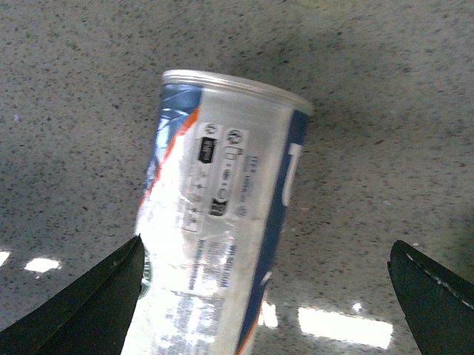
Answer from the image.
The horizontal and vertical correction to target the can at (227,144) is 1.2cm left and 2.3cm up.
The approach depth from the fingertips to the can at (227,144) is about 3.5cm.
